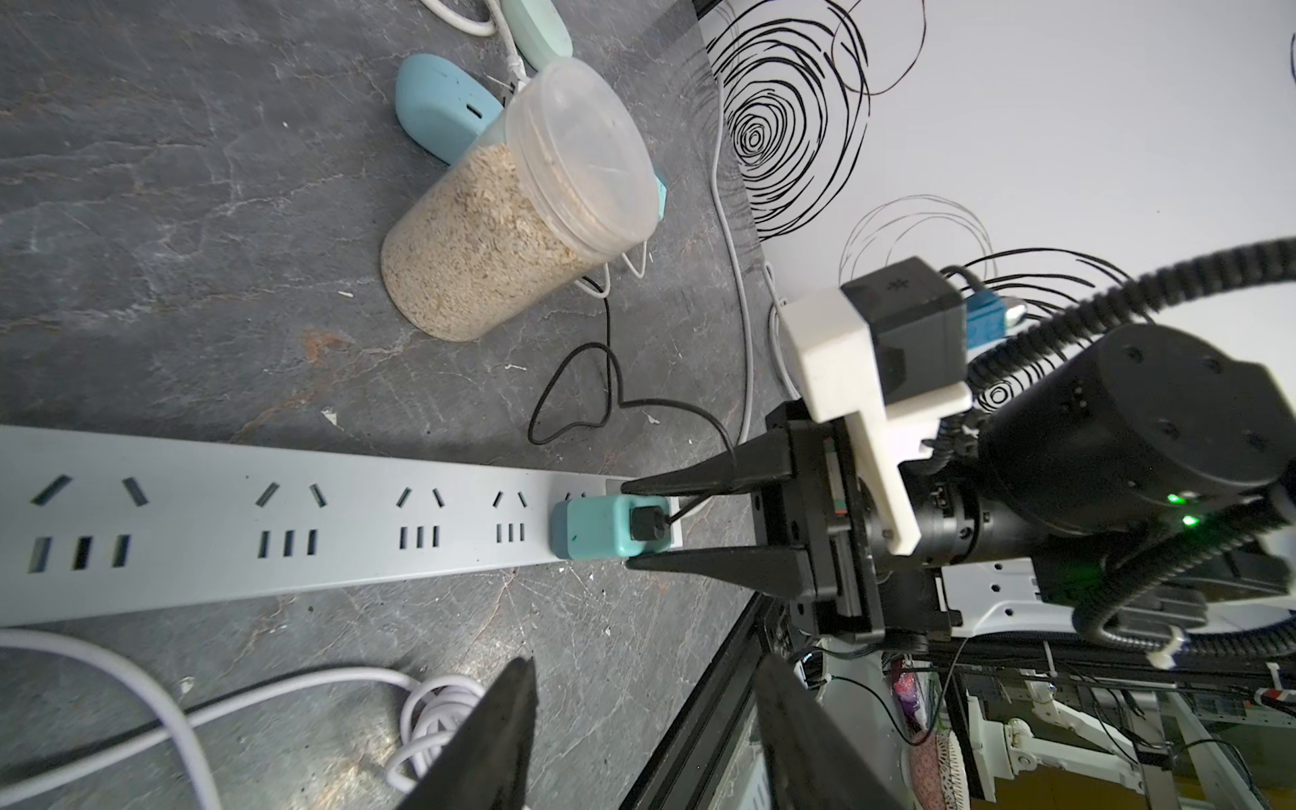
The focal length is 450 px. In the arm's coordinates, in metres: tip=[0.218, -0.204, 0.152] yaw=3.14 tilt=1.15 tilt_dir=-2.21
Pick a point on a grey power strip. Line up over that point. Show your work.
Grey power strip: pixel (210, 534)
Spot straight below the gripper: (350, 632)
Error right in the picture ~ -0.053 m
Error up in the picture ~ 0.029 m
Picture right, in the arm's axes = (cos(yaw), sin(yaw)) = (cos(3.14), sin(3.14)) = (-1.000, 0.002)
Picture up, in the arm's axes = (-sin(yaw), cos(yaw)) = (-0.002, -1.000)
Move = error right * picture right + error up * picture up = -0.053 * (-1.000, 0.002) + 0.029 * (-0.002, -1.000) = (0.053, -0.029) m
New position = tip + move = (0.218, -0.204) + (0.053, -0.029) = (0.271, -0.233) m
Distance to move = sqrt(0.053**2 + (-0.029)**2) = 0.060 m
Lined up before the move (within 0.02 m)? 0.060 >= 0.02, so no
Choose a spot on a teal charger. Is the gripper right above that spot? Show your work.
Teal charger: pixel (588, 528)
Spot straight below the gripper: (350, 632)
Error right in the picture ~ 0.081 m
Error up in the picture ~ 0.041 m
Picture right, in the arm's axes = (cos(yaw), sin(yaw)) = (cos(3.14), sin(3.14)) = (-1.000, 0.002)
Picture up, in the arm's axes = (-sin(yaw), cos(yaw)) = (-0.002, -1.000)
Move = error right * picture right + error up * picture up = 0.081 * (-1.000, 0.002) + 0.041 * (-0.002, -1.000) = (-0.081, -0.041) m
New position = tip + move = (0.218, -0.204) + (-0.081, -0.041) = (0.137, -0.245) m
Distance to move = sqrt((-0.081)**2 + (-0.041)**2) = 0.091 m
Lined up (within 0.02 m)? 0.091 >= 0.02, so no
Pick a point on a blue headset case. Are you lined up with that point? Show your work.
Blue headset case: pixel (437, 106)
Spot straight below the gripper: (350, 632)
Error right in the picture ~ -0.018 m (as if seen from straight overhead; perspective puts the point's pixel right of the landing spot)
Error up in the picture ~ 0.228 m
Picture right, in the arm's axes = (cos(yaw), sin(yaw)) = (cos(3.14), sin(3.14)) = (-1.000, 0.002)
Picture up, in the arm's axes = (-sin(yaw), cos(yaw)) = (-0.002, -1.000)
Move = error right * picture right + error up * picture up = -0.018 * (-1.000, 0.002) + 0.228 * (-0.002, -1.000) = (0.018, -0.228) m
New position = tip + move = (0.218, -0.204) + (0.018, -0.228) = (0.236, -0.432) m
Distance to move = sqrt(0.018**2 + (-0.228)**2) = 0.229 m
Lined up (within 0.02 m)? 0.229 >= 0.02, so no
